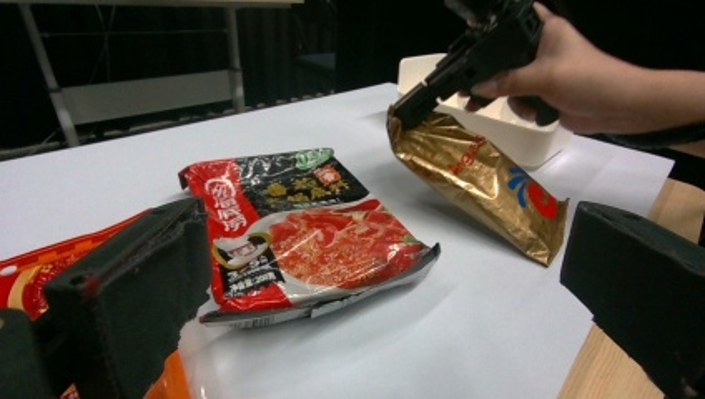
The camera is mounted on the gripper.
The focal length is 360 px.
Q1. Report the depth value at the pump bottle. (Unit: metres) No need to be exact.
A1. This photo doesn't show any pump bottle.

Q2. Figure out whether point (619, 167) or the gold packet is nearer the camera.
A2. The gold packet.

